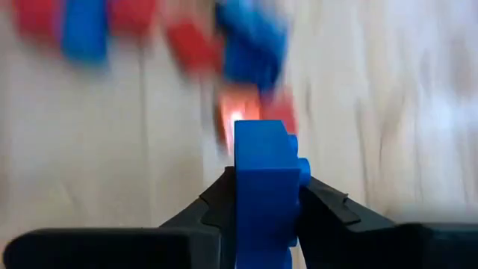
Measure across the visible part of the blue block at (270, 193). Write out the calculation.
Actual span ≈ 2.0 cm
Edges: (236, 194), (298, 193)
Span in pixels = √((298 - 236)² + (194 - 193)²) = 62 px
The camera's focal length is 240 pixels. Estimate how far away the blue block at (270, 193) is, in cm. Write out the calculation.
Distance = focal length × actual span / span in pixels = 240 × 2.0 / 62 = 7.7 cm
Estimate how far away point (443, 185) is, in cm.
26.1
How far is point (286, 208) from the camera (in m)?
0.079
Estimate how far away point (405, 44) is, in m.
0.273
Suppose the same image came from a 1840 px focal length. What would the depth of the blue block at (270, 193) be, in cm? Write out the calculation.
Distance = focal length × actual span / span in pixels = 1840 × 2.0 / 62 = 59.4 cm
